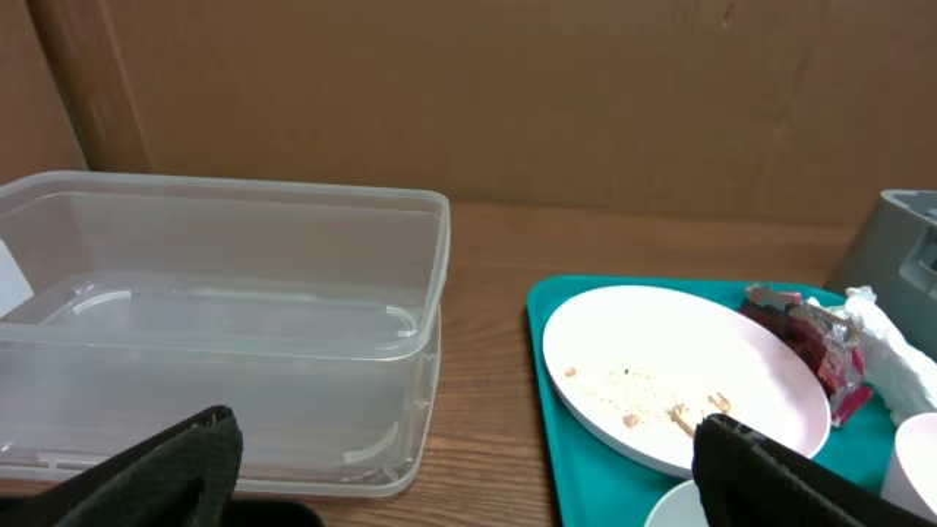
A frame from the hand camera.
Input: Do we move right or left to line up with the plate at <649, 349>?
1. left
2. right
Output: 2.
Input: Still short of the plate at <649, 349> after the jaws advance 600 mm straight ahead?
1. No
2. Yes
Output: 1.
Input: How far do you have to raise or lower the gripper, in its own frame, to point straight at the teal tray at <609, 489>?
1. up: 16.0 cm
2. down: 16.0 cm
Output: 2.
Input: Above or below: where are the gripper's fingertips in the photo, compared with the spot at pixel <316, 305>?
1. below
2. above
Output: 1.
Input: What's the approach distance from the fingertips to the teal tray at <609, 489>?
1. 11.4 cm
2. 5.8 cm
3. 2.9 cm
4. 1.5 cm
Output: 1.
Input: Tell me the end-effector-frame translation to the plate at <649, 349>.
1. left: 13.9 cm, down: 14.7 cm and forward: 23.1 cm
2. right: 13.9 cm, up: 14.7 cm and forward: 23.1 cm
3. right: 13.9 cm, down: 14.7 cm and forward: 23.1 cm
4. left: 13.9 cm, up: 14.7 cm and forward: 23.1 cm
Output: 3.
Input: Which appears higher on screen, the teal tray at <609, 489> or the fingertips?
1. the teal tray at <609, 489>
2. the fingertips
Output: 2.
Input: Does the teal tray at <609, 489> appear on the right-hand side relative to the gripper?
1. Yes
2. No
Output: 1.
